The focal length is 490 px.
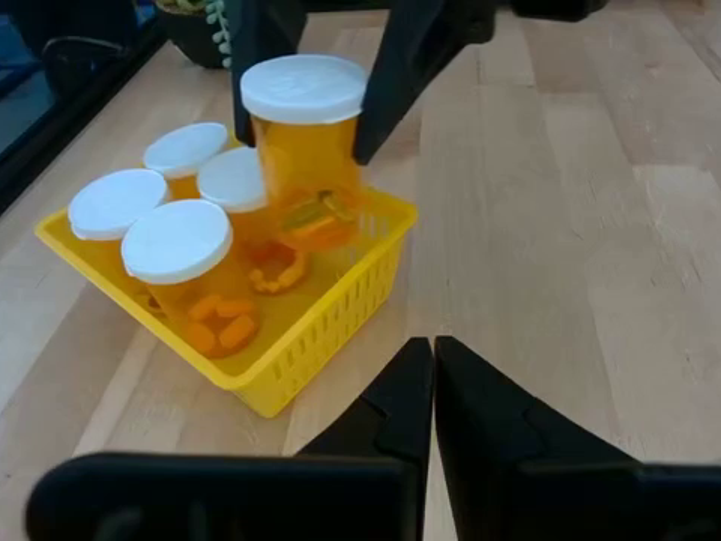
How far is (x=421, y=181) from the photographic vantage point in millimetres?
326

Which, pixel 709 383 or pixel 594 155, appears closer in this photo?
pixel 709 383

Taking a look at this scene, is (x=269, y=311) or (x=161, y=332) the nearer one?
(x=161, y=332)

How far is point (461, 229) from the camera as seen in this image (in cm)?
28.9

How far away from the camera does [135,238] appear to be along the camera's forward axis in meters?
0.205

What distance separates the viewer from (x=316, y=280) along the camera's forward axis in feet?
0.880

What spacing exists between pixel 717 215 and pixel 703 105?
0.436 feet

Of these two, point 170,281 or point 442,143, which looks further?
point 442,143

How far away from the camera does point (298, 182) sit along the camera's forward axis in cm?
18.4

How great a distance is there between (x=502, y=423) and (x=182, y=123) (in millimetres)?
408

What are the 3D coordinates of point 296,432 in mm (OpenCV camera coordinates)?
(-28, 70, 211)

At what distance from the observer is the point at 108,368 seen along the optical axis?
243mm

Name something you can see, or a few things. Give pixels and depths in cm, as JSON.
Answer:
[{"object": "yellow basket", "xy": [323, 307], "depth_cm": 18.4}]

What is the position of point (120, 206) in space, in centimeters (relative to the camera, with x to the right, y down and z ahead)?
(-10.7, -2.9, 22.0)

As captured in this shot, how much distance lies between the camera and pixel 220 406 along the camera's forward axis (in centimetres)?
22.3

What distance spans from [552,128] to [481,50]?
14.6cm

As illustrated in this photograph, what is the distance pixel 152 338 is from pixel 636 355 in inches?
9.36

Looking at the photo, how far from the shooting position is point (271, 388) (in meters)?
0.193
